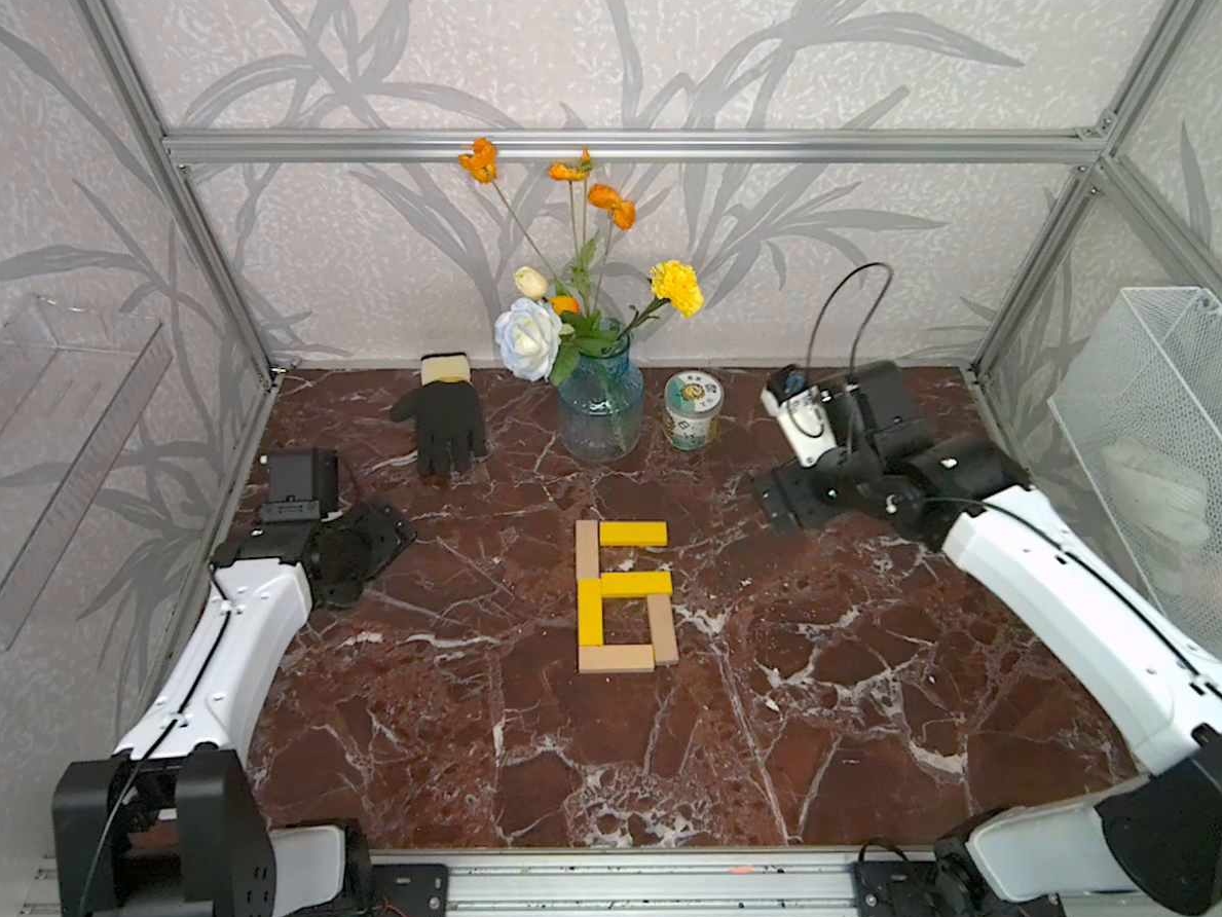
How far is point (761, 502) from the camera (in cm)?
72.5
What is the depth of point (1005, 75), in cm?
92.2
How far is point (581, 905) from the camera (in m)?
0.765
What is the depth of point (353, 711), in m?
0.881
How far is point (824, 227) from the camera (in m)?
1.090
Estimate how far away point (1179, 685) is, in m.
0.432
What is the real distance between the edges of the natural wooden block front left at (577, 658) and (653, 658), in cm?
9.2
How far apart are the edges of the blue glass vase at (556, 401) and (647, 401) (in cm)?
12.7
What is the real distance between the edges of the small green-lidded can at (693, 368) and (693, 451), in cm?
12.2
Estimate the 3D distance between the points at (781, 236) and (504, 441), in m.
0.507
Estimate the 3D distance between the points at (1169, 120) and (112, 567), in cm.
136.1
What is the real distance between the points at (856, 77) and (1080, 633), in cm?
72.0
